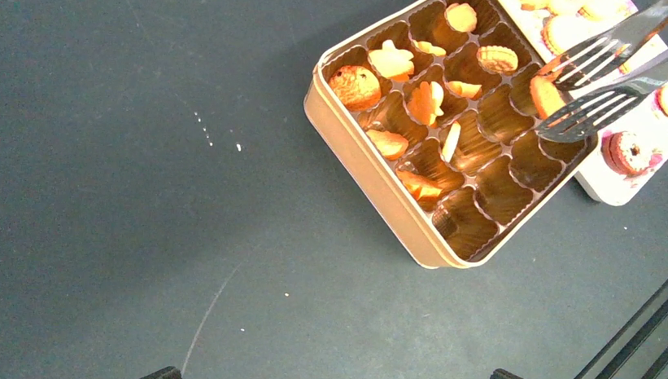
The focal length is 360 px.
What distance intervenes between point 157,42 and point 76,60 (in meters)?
0.06

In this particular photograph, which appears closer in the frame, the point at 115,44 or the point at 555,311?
the point at 115,44

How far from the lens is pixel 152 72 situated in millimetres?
269

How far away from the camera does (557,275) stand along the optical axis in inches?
12.34

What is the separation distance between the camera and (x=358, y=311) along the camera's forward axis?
0.27 m

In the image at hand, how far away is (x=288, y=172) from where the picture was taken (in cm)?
27.7

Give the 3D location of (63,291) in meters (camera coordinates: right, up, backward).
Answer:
(-0.174, -0.065, -0.225)

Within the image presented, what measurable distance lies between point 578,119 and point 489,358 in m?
0.19

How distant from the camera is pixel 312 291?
26.1 cm

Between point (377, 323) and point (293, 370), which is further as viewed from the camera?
point (377, 323)

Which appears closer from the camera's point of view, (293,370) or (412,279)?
(293,370)

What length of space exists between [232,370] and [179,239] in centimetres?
9.6

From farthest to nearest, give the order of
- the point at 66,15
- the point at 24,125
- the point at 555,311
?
1. the point at 555,311
2. the point at 66,15
3. the point at 24,125

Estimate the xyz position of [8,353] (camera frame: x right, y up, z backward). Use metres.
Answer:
(-0.197, -0.099, -0.212)

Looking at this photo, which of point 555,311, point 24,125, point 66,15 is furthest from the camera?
point 555,311

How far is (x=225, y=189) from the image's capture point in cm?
26.3

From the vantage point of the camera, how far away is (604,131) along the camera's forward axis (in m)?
0.35

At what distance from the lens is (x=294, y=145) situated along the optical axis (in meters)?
0.28

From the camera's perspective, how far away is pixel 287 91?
29.1cm

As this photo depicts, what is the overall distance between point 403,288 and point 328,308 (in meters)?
0.06

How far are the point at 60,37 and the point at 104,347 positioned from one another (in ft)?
0.73

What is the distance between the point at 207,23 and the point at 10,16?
13.4cm

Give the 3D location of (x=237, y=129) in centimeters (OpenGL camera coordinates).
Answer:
(-7.5, 4.7, -27.5)
